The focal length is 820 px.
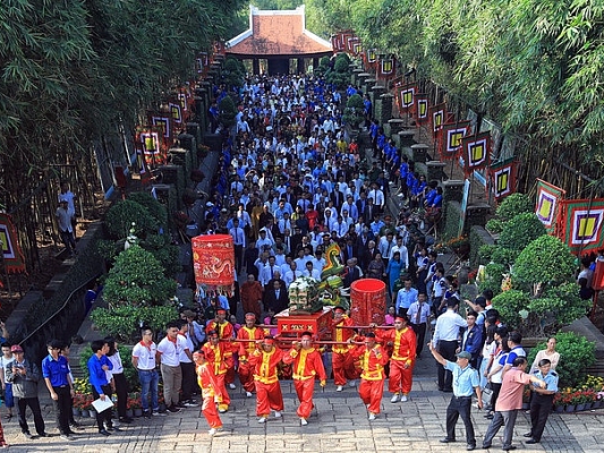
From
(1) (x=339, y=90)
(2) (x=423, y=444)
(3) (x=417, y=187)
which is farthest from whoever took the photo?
(1) (x=339, y=90)

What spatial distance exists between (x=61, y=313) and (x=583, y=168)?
9309 millimetres

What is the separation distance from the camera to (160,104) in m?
21.6

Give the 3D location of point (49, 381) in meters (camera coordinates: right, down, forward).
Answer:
(-2.75, 1.69, 8.89)

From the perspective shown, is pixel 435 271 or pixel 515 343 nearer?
pixel 515 343

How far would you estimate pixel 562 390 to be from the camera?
951 centimetres

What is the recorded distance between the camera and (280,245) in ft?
45.3

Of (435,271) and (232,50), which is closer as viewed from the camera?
(435,271)

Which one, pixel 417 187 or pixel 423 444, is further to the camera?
pixel 417 187

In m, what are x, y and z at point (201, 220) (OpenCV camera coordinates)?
(-2.38, -0.15, 19.27)

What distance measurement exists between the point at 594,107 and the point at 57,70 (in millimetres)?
7030

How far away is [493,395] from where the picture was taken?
9284 millimetres

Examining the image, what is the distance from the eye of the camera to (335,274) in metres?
12.5

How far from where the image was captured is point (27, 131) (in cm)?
1147

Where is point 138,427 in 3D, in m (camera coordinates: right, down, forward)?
(-1.88, 2.32, 9.41)

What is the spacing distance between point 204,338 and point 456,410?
366 cm

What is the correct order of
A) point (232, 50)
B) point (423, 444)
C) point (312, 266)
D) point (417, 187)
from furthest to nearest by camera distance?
1. point (232, 50)
2. point (417, 187)
3. point (312, 266)
4. point (423, 444)

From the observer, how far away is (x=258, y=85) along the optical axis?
4161 cm

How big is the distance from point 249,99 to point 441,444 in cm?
2861

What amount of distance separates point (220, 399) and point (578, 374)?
4215 millimetres

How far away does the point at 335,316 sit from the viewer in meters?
10.9

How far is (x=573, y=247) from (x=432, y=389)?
337 centimetres

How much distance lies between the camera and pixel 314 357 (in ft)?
30.9
